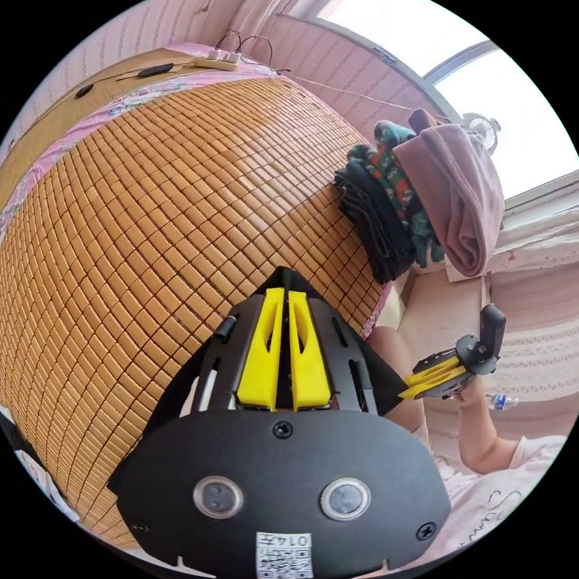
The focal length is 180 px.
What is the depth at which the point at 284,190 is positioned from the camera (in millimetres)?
371

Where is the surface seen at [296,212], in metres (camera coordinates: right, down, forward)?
(0.015, -0.169, 0.374)

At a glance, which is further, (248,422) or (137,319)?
(137,319)

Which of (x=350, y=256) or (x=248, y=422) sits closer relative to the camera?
(x=248, y=422)

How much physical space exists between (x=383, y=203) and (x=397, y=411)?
465 mm

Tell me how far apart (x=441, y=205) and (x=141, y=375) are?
585mm

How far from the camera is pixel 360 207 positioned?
38.8cm

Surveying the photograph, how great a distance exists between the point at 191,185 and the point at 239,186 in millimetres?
100

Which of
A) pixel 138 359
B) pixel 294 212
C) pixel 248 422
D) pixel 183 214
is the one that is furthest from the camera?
pixel 294 212

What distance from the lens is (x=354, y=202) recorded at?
396 millimetres

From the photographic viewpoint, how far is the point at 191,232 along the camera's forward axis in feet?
0.913

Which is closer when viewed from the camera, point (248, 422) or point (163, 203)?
point (248, 422)

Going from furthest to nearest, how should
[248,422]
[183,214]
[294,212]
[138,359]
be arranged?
[294,212], [183,214], [138,359], [248,422]

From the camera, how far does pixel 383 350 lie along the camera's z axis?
38.1 centimetres

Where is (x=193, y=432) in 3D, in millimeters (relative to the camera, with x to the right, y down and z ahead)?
(-31, 46, 41)

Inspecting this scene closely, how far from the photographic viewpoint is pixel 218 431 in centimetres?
4.3

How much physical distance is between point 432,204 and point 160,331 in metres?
0.513

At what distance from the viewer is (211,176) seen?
307 mm

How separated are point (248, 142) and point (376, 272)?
1.544 feet

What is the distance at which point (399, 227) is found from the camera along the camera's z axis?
358 mm

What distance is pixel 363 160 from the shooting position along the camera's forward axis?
1.146 ft

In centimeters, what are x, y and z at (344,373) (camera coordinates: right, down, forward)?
(2.3, 3.5, 6.8)

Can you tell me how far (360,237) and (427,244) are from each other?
6.77 inches
